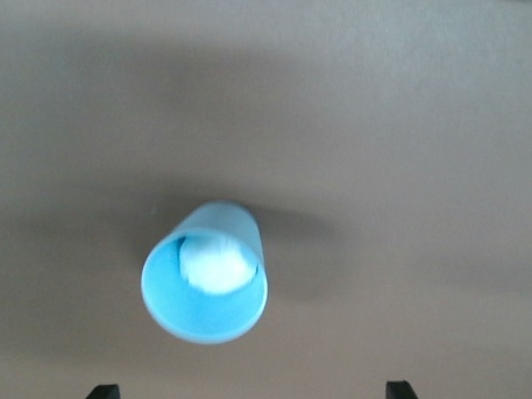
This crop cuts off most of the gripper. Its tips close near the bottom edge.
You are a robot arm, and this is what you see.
Determine whether the gripper is lined up with the blue cup at (203,318) to a tolerance of 20 millimeters. (yes/no) no
Tell me how much farther the gripper must advance to line up with the blue cup at (203,318). (in mm) Number only. 144
